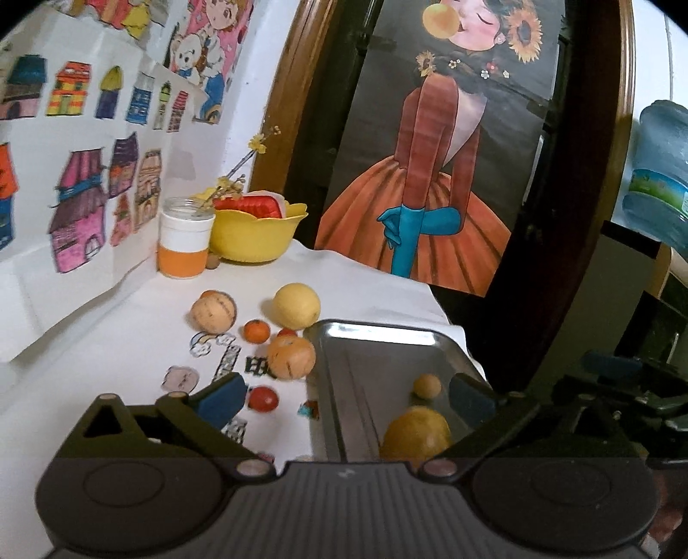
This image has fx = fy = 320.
Work out which of pixel [106, 200] and the orange-and-white jar near [186, 241] is closer to the camera.
A. pixel [106, 200]
B. the orange-and-white jar near [186, 241]
A
From the camera's point of view, is the small tan fruit near [427, 386] more than 60 cm away?
A. No
B. Yes
A
The metal tray near [379, 357] and the red tomato near [263, 399]: which one is nearer to the camera?
A. the metal tray
B. the red tomato
B
Do you think the yellow bowl near [258, 234] or the large yellow fruit near [415, 437] is closer to the camera?
A. the large yellow fruit
B. the yellow bowl
A
Range to the striped tan fruit near [214, 314]?
A. 30.9 cm
B. 17.1 cm
A
Of pixel [494, 191] and the orange-tan fruit near [291, 356], which sits deeper in the scene?
A. the orange-tan fruit near [291, 356]
B. pixel [494, 191]
B
Depth estimate for pixel [300, 281], please.
A. 52.7 cm
B. 35.1 cm
A
